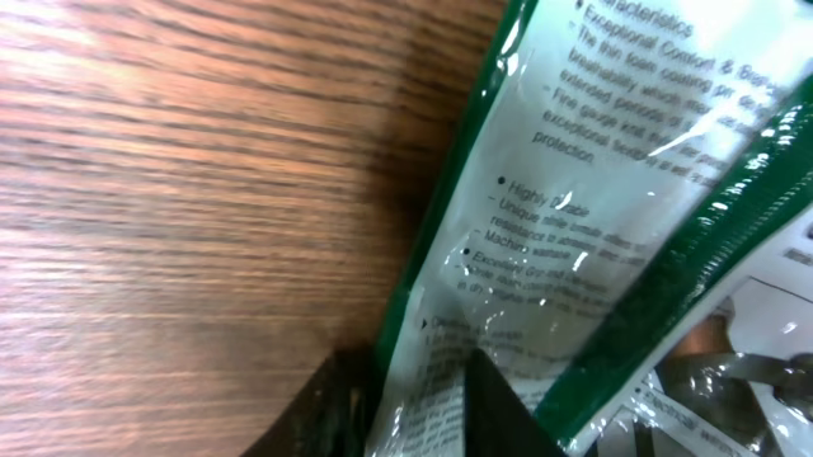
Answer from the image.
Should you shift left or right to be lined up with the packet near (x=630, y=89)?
For alignment with the packet near (x=630, y=89), the direction of travel is right.
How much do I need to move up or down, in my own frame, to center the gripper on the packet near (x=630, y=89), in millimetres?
According to the wrist camera, the packet near (x=630, y=89) sits relative to the claw's center line at 62 mm up.
